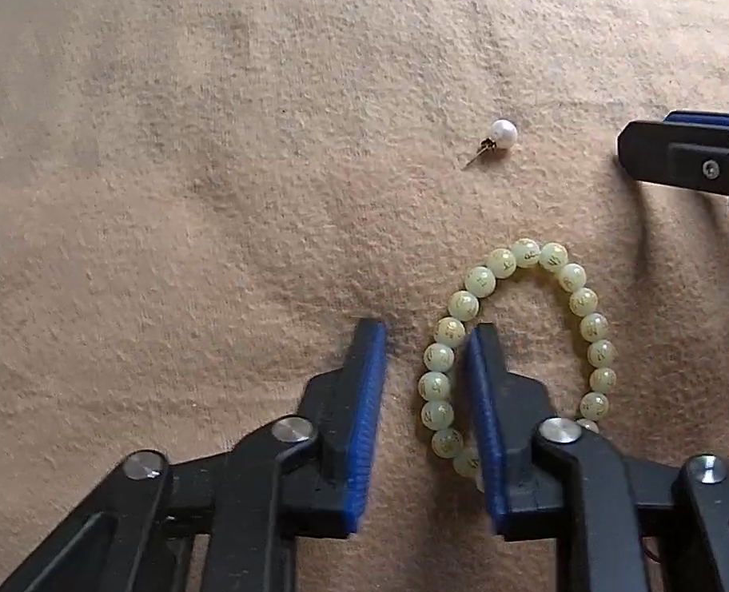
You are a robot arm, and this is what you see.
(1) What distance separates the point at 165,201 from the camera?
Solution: 124 mm
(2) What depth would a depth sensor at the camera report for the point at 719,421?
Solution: 122 mm
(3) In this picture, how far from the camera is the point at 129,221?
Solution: 122 mm
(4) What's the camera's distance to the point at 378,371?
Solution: 103 mm
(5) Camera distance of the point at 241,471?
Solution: 71 mm
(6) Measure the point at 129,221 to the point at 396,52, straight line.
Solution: 93 mm
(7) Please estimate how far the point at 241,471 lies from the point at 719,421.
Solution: 138 mm
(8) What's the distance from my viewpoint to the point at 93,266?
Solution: 119 mm
